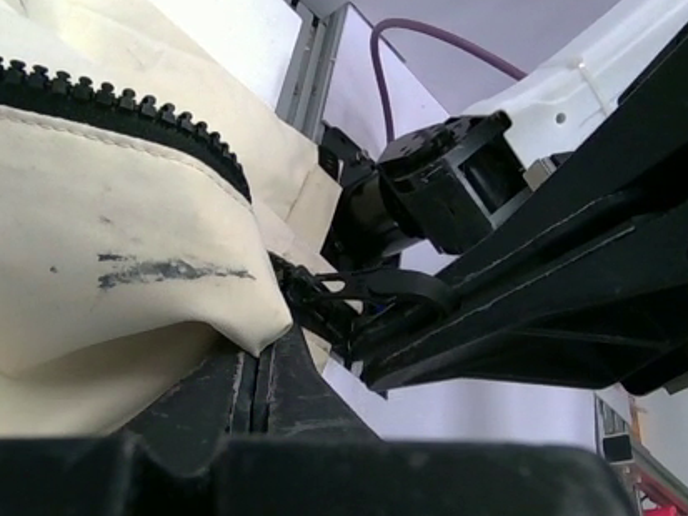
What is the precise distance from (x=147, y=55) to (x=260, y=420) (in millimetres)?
369

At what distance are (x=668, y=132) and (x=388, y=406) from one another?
0.386 meters

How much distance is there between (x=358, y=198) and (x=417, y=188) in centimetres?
6.1

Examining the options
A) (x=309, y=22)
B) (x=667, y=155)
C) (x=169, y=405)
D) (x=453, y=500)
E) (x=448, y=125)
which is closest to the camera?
(x=453, y=500)

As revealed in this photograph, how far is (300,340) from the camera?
0.126m

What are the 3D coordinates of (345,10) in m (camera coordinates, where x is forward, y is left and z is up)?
(0.679, -0.001, 0.257)

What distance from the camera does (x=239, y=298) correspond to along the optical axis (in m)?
0.111

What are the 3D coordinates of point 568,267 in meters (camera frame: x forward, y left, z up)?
(0.148, -0.049, -0.002)

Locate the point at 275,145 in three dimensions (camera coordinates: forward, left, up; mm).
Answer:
(455, 48, 79)

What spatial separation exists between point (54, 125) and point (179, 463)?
0.062 m

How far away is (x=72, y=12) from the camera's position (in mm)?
372

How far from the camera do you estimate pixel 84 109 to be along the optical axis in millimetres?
103

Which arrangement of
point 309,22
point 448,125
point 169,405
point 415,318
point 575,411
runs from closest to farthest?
point 169,405
point 415,318
point 448,125
point 309,22
point 575,411

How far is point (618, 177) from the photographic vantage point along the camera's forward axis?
0.146 meters

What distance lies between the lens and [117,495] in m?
0.037

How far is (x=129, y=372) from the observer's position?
117 millimetres

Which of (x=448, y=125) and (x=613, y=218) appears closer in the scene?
(x=613, y=218)

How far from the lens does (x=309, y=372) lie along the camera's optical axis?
10.8 centimetres

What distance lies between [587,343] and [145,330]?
12.0 cm

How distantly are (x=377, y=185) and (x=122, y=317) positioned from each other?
0.368m

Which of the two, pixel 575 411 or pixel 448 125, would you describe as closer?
pixel 448 125

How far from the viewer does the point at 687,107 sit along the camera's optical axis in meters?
0.138

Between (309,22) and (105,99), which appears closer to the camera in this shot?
(105,99)
